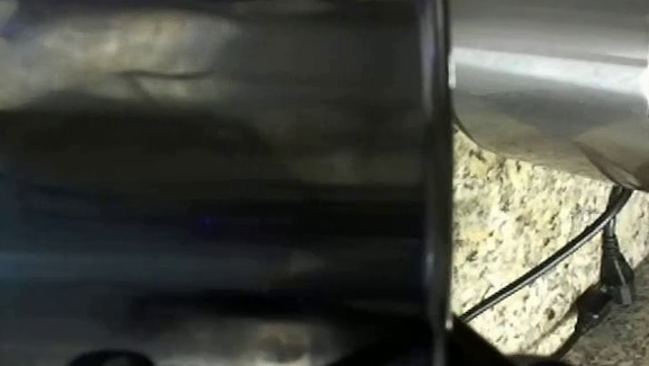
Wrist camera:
What's the camera's distance to the pot at (131,150) (mm)?
=> 143
Judging by depth only, is the point at (493,257) nearer to the viewer than the point at (226,198)?
=> No
What is the depth value of the point at (497,257) (mm)?
=> 672
How far from the point at (569,177) is the pot at (131,150) (mm)?
=> 617
The point at (98,319): less than 200 millimetres from camera?
=> Yes
What is the distance between the camera and the point at (96,261) (mm)?
=> 142
Find the depth of the point at (341,132). In mm, please.
=> 142
